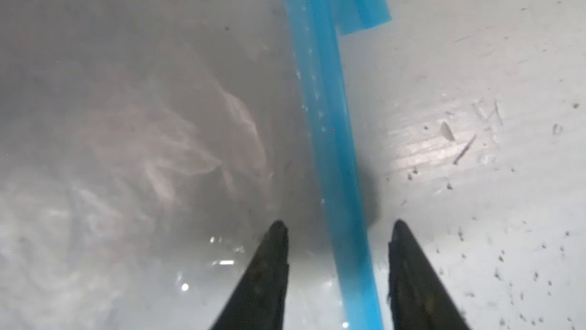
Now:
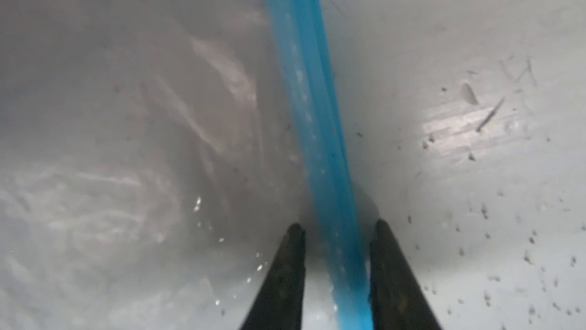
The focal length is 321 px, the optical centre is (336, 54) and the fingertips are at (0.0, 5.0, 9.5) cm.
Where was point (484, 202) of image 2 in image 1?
[460, 225]
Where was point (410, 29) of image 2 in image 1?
[398, 77]
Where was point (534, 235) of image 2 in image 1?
[503, 254]
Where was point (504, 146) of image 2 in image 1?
[476, 177]
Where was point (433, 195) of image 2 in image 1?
[416, 221]
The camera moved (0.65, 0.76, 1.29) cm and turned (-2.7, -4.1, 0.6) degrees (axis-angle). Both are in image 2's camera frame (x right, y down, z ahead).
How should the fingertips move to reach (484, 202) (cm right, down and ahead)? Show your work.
Match in image 1: (460, 225)
Lens distortion: small
Corrected for the turn = (460, 225) rotated by (2.7, 4.1, -0.6) degrees = (486, 209)
Parallax in y = 209 − 202 = 7 px, too small to triangulate
Depth by eye ≈ 9.4 cm
Right of the camera ≈ 4.3 cm
Down from the camera ≈ 4.0 cm
Offset = (right, down, depth) − fingertips = (4.3, 4.0, 9.4) − (0.0, 5.0, 9.5) = (4.3, -1.0, -0.1) cm
Would closing now pinch that exact spot? maybe
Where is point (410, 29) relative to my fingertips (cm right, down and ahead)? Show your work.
Match in image 1: (398, 77)
Lens distortion: small, but non-square pixels can throw off triangulation
Depth by eye ≈ 8.4 cm
Right of the camera = (x − centre x) × depth / focal length = (410 − 336) × 8.4 / 321 = 1.9 cm
Down from the camera = (y − centre y) × depth / focal length = (29 − 54) × 8.4 / 321 = -0.7 cm
Offset = (right, down, depth) − fingertips = (1.9, -0.7, 8.4) − (0.0, 5.0, 9.5) = (1.9, -5.7, -1.1) cm
Would closing now pinch that exact spot? no
